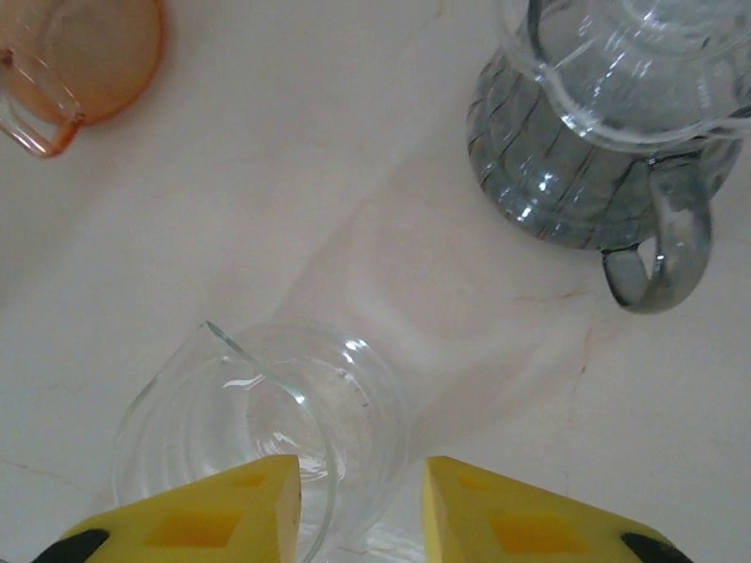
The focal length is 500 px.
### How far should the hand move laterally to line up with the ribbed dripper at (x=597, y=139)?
Best guess: 2.6 inches to the right.

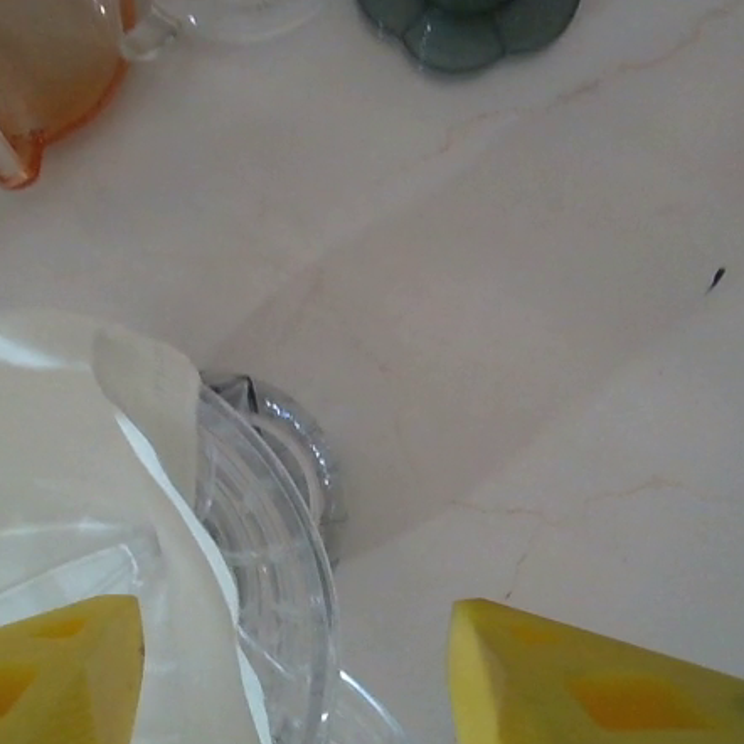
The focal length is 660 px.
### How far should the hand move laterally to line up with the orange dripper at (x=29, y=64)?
Best guess: 3.9 inches to the left.

